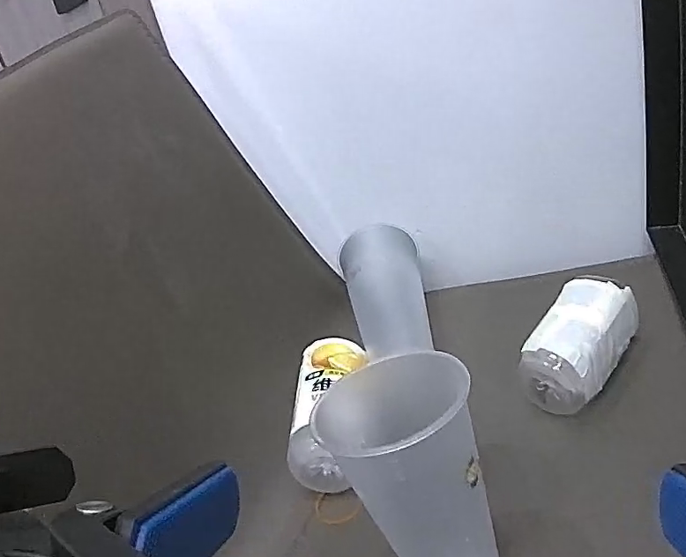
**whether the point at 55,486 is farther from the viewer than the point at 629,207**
no

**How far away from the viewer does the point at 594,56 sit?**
50.4 centimeters

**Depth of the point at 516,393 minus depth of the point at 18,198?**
6.9 centimeters

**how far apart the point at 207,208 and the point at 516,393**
31.3 centimeters

